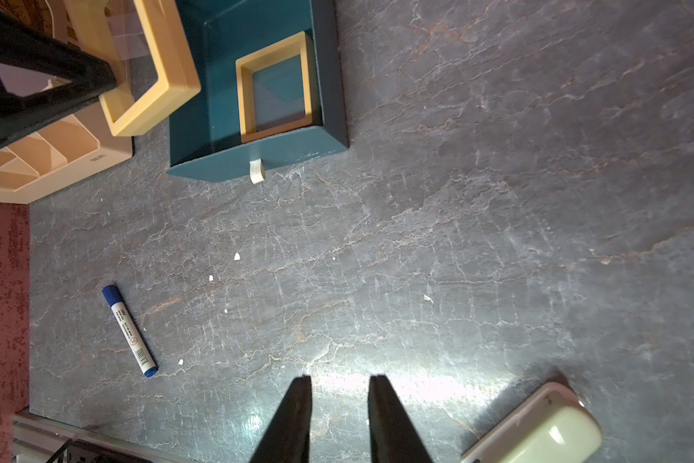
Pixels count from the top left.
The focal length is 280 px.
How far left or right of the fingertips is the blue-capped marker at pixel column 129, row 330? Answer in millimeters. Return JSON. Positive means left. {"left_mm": 289}
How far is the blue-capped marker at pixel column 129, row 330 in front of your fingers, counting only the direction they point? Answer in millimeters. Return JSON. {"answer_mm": 232}
